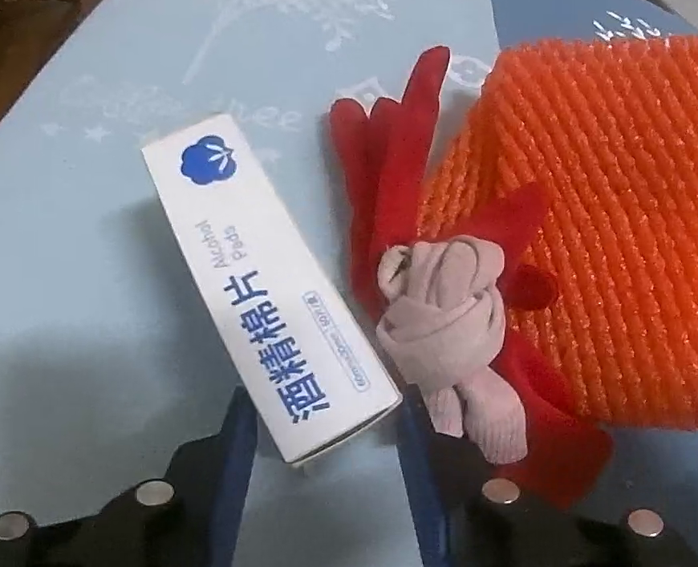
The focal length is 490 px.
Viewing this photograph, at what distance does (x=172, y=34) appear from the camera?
0.836 ft

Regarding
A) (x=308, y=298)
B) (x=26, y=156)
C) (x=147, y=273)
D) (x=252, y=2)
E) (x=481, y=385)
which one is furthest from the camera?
(x=252, y=2)

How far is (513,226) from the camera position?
16.4 centimetres

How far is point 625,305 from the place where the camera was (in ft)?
0.486

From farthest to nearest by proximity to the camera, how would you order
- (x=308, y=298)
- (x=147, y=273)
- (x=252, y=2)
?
(x=252, y=2)
(x=147, y=273)
(x=308, y=298)

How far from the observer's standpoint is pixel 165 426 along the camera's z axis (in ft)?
0.509

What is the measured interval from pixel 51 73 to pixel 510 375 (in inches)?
11.24

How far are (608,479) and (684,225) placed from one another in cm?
9.9

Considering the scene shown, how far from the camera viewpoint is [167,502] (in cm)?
7.4

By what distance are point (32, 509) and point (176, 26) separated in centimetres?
27.0

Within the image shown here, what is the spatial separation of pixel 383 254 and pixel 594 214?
0.256 ft

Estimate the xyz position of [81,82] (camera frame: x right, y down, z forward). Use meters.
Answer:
(-0.149, -0.113, 0.229)

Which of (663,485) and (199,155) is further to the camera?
(663,485)

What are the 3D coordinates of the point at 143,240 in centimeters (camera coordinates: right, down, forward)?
(-8.3, -1.7, 18.7)

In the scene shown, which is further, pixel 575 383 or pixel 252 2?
pixel 252 2

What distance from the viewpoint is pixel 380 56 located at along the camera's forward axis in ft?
0.854

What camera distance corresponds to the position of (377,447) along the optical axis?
161 mm

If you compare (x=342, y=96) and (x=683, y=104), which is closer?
(x=683, y=104)

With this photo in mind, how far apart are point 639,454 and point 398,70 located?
22.7 centimetres

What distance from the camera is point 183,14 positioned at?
0.267 metres

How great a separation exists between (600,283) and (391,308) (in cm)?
7.4

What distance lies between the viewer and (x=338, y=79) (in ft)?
0.809

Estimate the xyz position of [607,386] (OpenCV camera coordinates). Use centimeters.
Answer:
(8.7, 3.5, 14.7)
